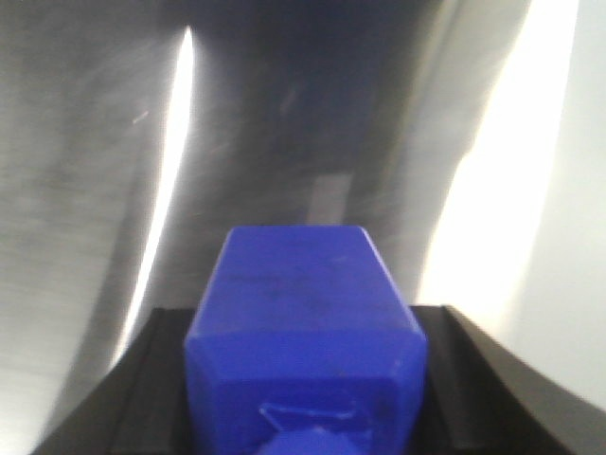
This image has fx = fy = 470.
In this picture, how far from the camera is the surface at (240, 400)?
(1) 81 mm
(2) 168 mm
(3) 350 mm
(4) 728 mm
1
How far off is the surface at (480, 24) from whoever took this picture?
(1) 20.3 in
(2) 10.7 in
2
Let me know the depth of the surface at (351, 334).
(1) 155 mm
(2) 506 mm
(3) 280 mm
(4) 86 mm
4
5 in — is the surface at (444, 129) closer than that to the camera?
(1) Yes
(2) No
2
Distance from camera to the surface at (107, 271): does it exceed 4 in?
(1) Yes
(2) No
1
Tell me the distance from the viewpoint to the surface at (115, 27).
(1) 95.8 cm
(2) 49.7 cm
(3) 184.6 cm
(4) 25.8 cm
4
